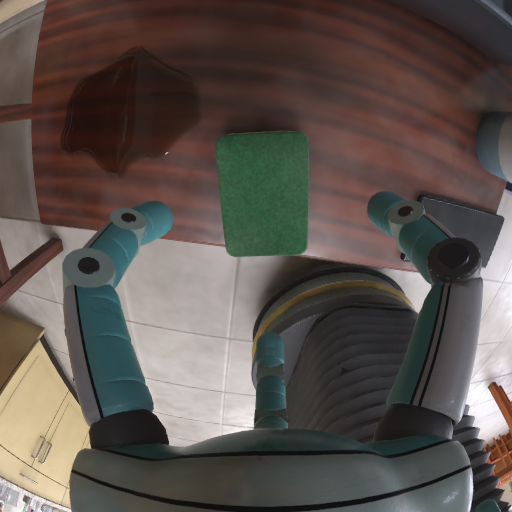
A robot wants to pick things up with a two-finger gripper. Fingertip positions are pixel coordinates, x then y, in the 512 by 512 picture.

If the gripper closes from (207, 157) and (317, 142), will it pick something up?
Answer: Yes

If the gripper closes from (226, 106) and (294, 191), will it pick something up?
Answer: No

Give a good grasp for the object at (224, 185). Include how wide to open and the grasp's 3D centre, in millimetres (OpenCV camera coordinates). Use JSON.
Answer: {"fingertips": [[210, 194], [318, 188]], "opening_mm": 88, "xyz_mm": [7, -53, 204]}

